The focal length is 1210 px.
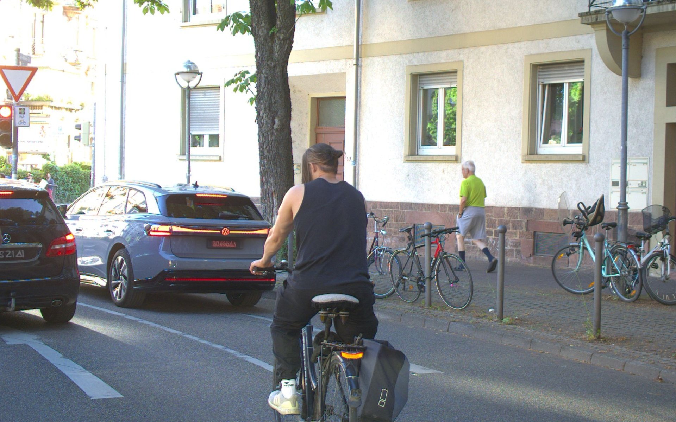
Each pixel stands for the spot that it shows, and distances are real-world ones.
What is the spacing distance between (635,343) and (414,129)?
1172 centimetres

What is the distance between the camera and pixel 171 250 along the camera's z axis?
13.9 m

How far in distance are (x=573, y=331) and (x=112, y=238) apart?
5841 millimetres

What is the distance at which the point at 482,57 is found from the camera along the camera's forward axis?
21447mm

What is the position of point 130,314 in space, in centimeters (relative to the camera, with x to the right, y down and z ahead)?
(-234, 122, 1373)

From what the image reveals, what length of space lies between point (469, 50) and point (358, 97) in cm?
308

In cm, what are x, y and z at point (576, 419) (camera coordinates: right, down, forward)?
(164, 144, 820)

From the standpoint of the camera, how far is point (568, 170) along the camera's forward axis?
19784mm

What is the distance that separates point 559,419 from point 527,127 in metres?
12.8

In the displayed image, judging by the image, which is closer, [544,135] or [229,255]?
[229,255]

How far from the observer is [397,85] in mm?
23214

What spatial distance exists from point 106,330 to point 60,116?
56303 millimetres

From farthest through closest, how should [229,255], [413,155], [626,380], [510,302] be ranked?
[413,155], [510,302], [229,255], [626,380]

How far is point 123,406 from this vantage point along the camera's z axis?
8.28 meters

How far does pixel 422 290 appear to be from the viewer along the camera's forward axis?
1496 cm

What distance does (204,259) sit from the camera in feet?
45.8

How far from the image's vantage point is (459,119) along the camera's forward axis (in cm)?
2624

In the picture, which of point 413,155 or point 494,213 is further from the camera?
point 413,155

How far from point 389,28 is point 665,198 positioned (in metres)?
7.38

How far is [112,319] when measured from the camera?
520 inches

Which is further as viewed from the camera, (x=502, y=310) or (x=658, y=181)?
(x=658, y=181)

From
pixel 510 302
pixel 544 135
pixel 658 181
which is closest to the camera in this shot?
pixel 510 302

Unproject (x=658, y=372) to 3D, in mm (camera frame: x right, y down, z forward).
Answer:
(2698, 1379, 10070)
